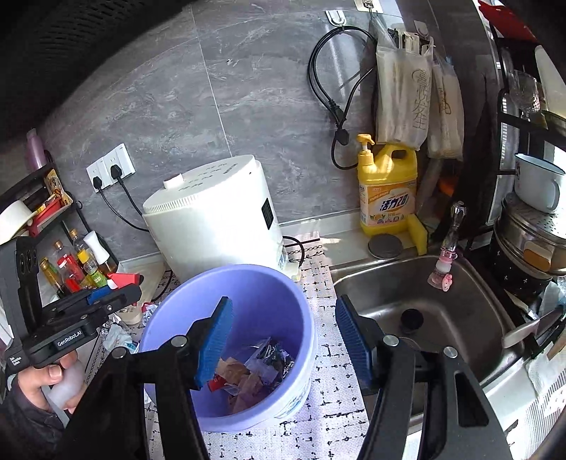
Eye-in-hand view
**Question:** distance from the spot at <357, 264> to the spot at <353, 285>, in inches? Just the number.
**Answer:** 2

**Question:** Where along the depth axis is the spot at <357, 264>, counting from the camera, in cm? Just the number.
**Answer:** 45

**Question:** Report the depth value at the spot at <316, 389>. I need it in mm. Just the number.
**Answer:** 256

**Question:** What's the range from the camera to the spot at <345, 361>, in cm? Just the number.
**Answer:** 29

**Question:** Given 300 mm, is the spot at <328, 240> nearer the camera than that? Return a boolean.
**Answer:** false

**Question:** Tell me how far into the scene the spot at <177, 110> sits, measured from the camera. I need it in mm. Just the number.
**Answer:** 375

